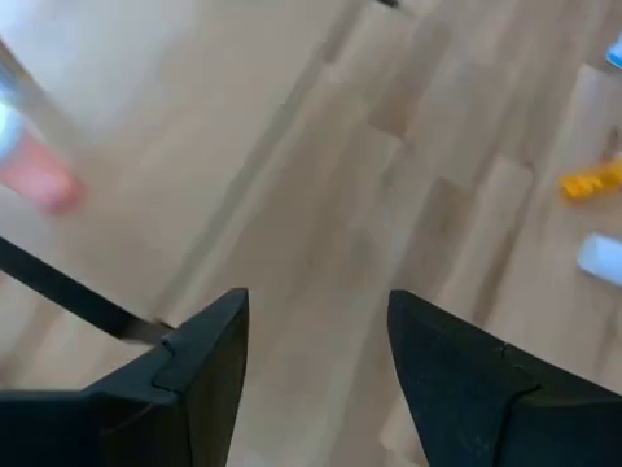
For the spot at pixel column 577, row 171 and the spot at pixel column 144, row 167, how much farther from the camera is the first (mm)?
about 195 mm
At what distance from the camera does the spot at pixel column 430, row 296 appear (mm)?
about 357 mm
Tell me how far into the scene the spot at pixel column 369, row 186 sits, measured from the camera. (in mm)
about 384 mm
